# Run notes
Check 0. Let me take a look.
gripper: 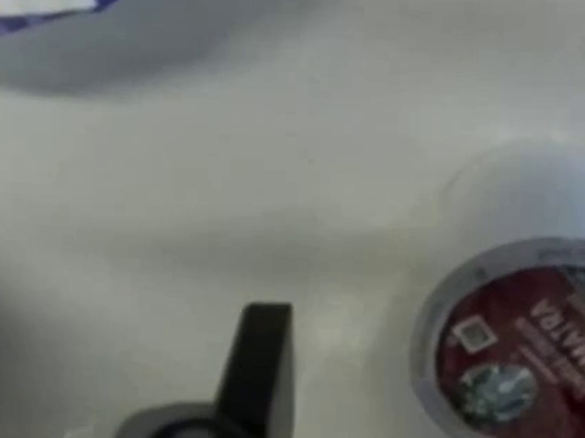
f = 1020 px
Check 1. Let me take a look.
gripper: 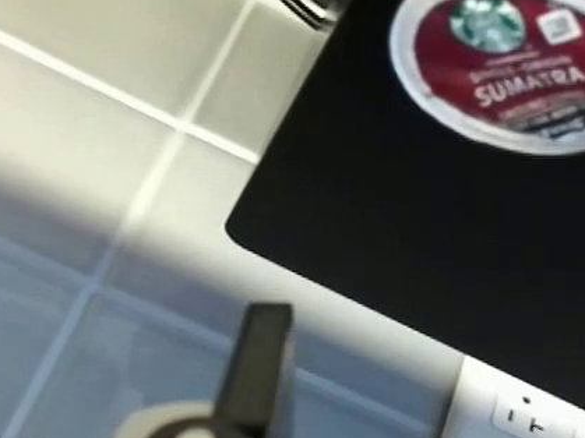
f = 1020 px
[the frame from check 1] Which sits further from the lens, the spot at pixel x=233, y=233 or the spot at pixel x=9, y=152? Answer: That would be the spot at pixel x=9, y=152.
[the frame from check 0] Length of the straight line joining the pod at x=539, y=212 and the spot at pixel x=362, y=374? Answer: The distance is about 8 cm.
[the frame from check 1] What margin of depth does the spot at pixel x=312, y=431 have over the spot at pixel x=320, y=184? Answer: 16 cm more distance.
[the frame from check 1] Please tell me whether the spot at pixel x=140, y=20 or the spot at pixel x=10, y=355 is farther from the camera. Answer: The spot at pixel x=140, y=20 sits farther back.
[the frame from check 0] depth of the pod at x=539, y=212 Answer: Maybe 17 cm.
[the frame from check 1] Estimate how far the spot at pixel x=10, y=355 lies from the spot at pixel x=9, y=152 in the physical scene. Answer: The distance is about 10 cm.
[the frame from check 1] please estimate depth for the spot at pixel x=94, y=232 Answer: Roughly 50 cm.
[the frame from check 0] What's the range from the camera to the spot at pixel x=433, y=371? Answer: 18 cm from the camera.
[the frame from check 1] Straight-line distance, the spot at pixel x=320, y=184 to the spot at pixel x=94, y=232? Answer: That's roughly 20 cm.
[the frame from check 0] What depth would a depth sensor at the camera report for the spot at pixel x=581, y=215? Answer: About 17 cm.
